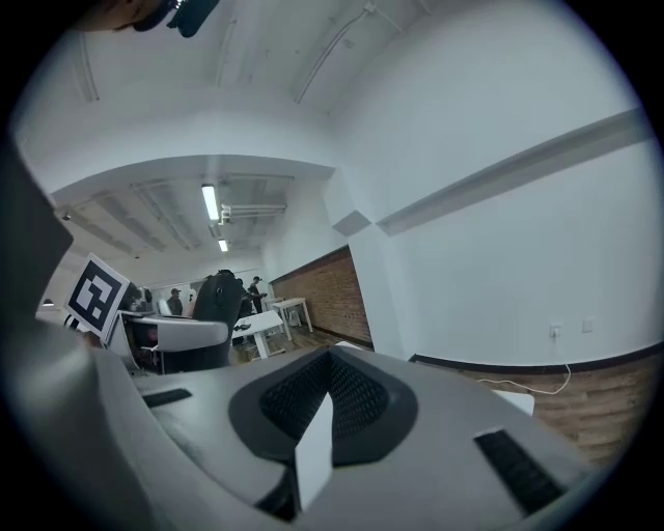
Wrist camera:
Which one is more distant from the lens: the surface at (278, 221) or the surface at (381, 296)? surface at (278, 221)
how far between the surface at (278, 221) and the surface at (292, 300)
(in metres) Digits only. 1.76
the depth at the surface at (410, 355), in metres? Digits only. 1.22
Please determine whether the surface at (326, 128) is closer to the camera than the surface at (292, 300). Yes.
What distance is the surface at (417, 262) from the camera at, in metres? Digits only. 1.14
Please give distance of the surface at (417, 262) from the surface at (381, 296). (in metres) Digits only. 0.41
what depth is the surface at (423, 278) at
(in metres) Digits only. 1.12
